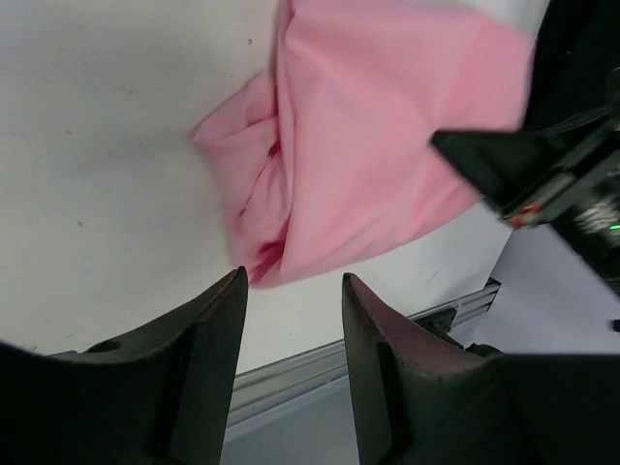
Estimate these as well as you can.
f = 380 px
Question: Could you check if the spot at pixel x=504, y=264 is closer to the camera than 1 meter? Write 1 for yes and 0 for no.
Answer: 1

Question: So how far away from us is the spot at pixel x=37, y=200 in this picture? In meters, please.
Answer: About 0.189 meters.

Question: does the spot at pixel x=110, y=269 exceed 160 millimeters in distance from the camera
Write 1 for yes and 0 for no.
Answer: 1

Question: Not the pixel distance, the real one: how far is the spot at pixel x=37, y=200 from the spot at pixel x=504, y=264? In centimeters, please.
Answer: Roughly 79.7 centimeters in a straight line.

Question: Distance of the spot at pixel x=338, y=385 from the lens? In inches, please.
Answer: Roughly 19.9 inches.

